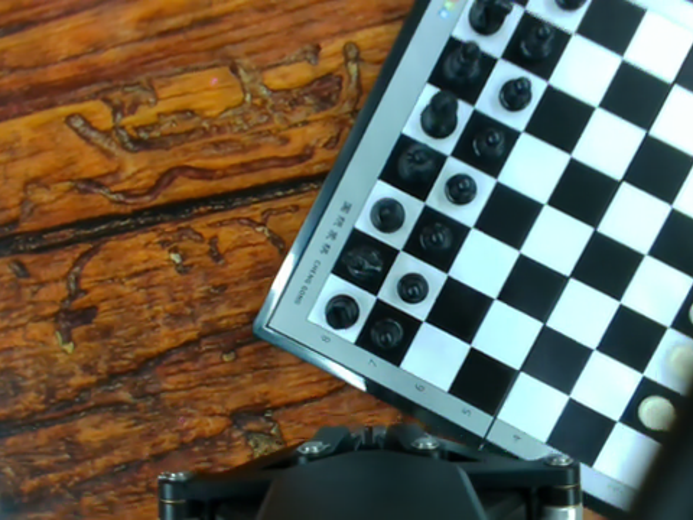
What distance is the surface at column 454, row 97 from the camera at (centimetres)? 24.5 centimetres.
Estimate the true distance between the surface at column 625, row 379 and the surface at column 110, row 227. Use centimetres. 23.6 centimetres.
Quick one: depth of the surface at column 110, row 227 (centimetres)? 30.2 centimetres.
